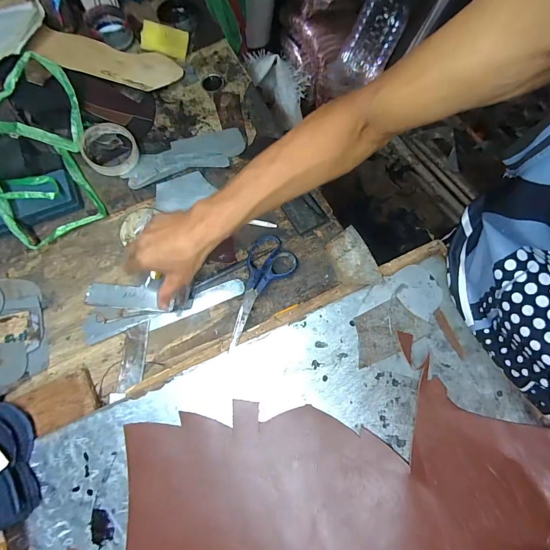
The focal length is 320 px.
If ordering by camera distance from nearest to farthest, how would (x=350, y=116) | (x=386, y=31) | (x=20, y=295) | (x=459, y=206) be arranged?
(x=350, y=116) → (x=20, y=295) → (x=386, y=31) → (x=459, y=206)

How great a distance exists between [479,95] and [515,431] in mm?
408

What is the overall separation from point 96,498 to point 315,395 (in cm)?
29.5

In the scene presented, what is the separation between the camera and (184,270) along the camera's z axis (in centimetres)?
40.6

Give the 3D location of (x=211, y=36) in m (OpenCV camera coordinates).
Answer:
(-0.128, -0.488, 0.660)

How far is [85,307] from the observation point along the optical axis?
49.1 centimetres

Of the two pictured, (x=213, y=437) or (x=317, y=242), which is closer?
(x=213, y=437)

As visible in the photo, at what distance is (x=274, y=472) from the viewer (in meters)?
0.405

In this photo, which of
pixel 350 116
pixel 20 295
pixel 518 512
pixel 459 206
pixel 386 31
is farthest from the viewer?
pixel 459 206

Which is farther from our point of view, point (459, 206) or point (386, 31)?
point (459, 206)

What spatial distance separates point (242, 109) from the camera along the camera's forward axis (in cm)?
60.6

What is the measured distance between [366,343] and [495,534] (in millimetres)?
260

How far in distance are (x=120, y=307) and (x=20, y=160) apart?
284 mm

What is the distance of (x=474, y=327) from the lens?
1.269ft

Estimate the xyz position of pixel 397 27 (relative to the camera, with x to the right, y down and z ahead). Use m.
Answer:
(0.506, -1.019, 1.293)

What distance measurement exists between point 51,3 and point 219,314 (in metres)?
0.633

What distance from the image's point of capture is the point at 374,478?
397mm

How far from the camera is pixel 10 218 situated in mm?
493

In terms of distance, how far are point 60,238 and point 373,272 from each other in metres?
0.486

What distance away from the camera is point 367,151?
14.35 inches

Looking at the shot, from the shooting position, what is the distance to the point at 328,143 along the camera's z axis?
1.150 feet

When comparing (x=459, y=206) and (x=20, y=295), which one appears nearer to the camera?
(x=20, y=295)

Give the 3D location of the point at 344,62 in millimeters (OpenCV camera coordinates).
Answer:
(299, -911, 1355)
